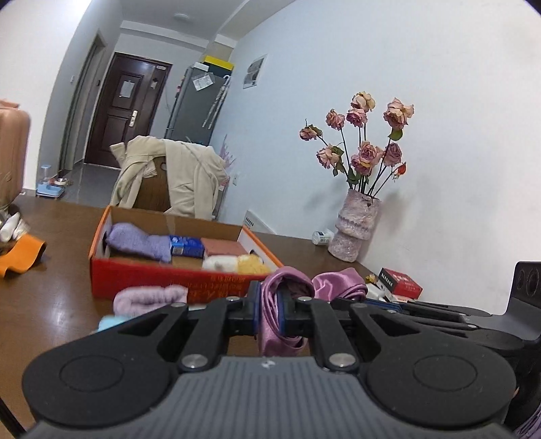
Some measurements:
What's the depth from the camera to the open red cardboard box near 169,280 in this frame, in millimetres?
around 339 millimetres
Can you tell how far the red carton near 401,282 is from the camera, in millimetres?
around 622 millimetres
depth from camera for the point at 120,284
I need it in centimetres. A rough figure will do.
around 31 centimetres
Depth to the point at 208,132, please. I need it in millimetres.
around 2962 millimetres
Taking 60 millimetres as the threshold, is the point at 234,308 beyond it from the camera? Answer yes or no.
yes
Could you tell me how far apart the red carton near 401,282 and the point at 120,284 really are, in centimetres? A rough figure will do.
around 66 centimetres
